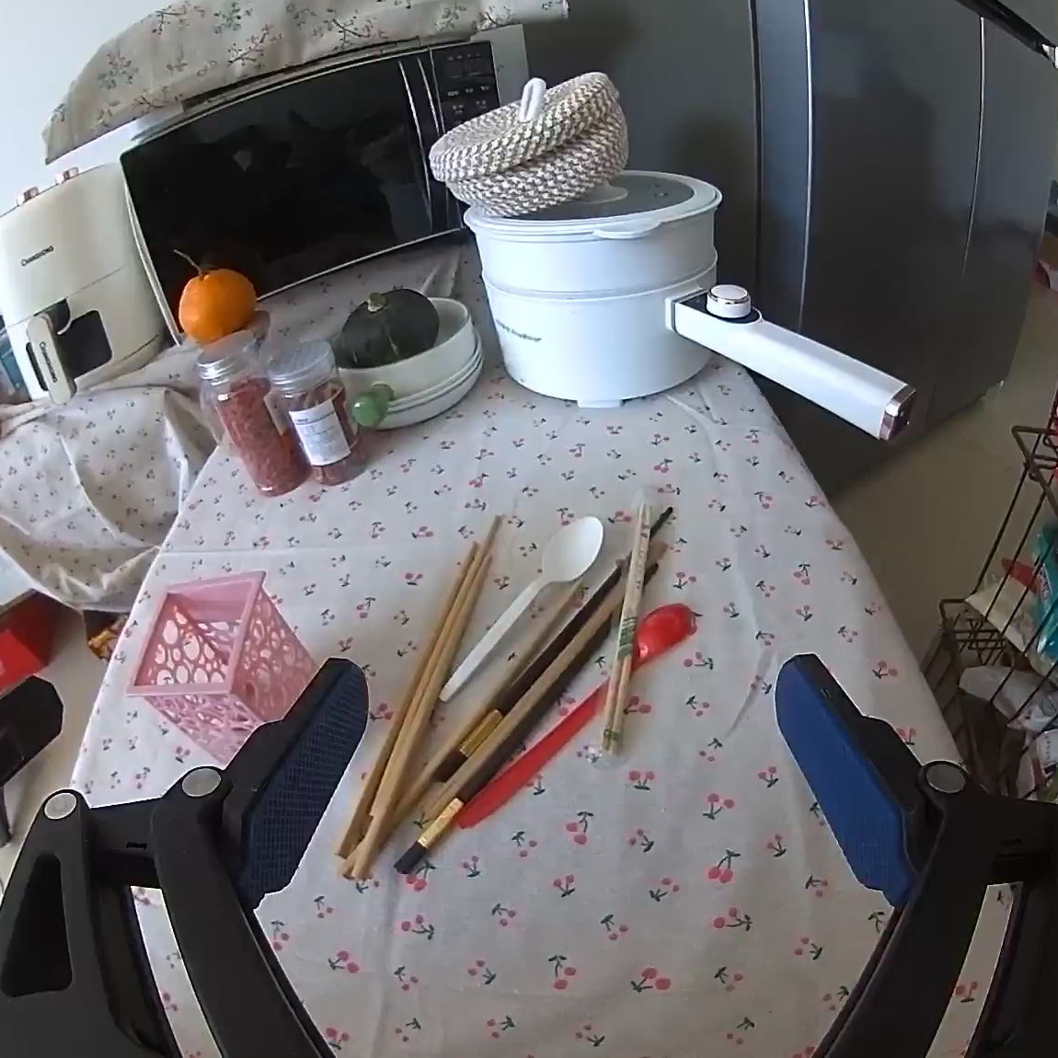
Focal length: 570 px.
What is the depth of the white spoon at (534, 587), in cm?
38.5
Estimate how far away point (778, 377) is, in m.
0.386
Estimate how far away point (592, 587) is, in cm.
37.4
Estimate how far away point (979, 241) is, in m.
0.651
